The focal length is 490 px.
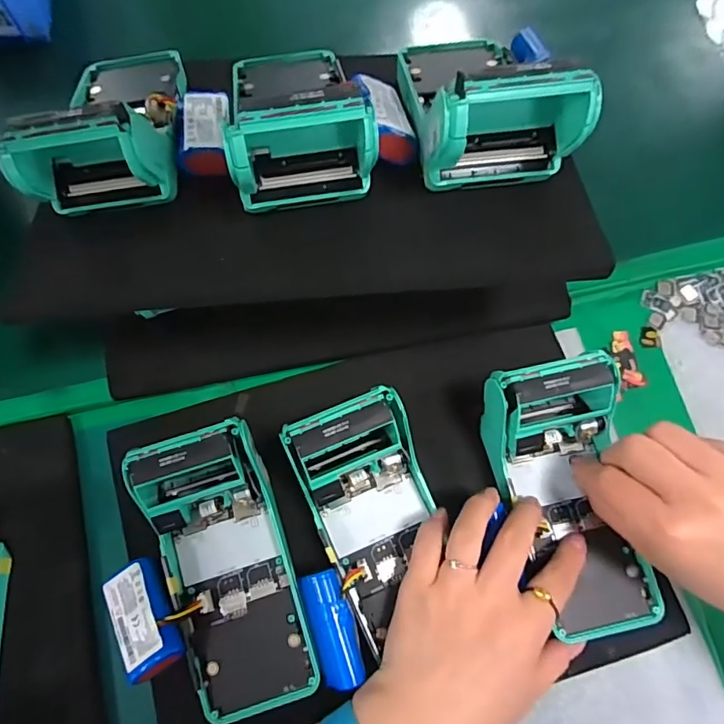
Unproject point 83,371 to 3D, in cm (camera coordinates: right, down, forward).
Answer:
(-20.3, 0.8, 34.4)

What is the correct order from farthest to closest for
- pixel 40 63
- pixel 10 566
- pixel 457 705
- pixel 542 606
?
pixel 40 63 → pixel 10 566 → pixel 542 606 → pixel 457 705

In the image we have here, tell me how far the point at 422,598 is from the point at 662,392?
0.249m

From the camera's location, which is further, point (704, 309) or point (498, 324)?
point (704, 309)

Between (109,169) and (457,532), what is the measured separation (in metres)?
0.304

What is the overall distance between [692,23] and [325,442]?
0.522 meters

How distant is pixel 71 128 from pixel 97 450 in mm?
212

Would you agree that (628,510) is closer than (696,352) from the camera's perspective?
Yes

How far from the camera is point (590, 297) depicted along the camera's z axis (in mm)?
406

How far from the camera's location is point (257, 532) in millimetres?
315

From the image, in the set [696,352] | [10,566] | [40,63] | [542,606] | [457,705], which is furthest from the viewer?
[40,63]

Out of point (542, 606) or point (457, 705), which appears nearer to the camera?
point (457, 705)

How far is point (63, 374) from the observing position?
34.4 cm

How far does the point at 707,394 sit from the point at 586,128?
24.1cm

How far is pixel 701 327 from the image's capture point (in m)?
0.408

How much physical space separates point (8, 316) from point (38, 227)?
0.242 ft

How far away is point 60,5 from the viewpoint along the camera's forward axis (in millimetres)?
479

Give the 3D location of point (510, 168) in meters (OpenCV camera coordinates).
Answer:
(0.083, -0.109, 0.301)

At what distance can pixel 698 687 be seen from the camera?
0.318 m

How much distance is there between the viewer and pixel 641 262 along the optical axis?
40.2 centimetres

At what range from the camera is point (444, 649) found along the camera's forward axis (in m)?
0.256

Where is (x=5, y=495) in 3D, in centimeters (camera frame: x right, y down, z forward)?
(-25.3, 9.5, 32.5)

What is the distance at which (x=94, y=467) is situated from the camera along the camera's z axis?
344mm
